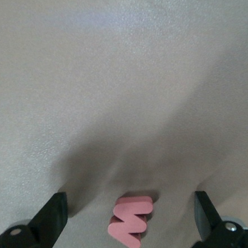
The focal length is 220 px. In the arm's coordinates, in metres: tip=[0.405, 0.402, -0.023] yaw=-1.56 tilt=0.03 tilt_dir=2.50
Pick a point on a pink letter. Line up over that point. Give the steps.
Pink letter: at (131, 221)
Going straight down, the gripper lands at: (131, 194)
Gap right in the picture ~ 0.002 m
Gap up in the picture ~ -0.006 m
Picture right, in the arm's axes = (cos(yaw), sin(yaw)) = (cos(-1.56), sin(-1.56)) = (0.011, -1.000)
Picture up, in the arm's axes = (-sin(yaw), cos(yaw)) = (1.000, 0.011)
Move = gap right * picture right + gap up * picture up = 0.002 * (0.011, -1.000) + (-0.006) * (1.000, 0.011) = (-0.006, -0.002) m
Target = tip + move = (0.405, 0.402) + (-0.006, -0.002) = (0.399, 0.400) m
Distance to move = sqrt((-0.006)**2 + (-0.002)**2) = 0.006 m
Lined up before the move (within 0.02 m)? 0.006 < 0.02, so yes
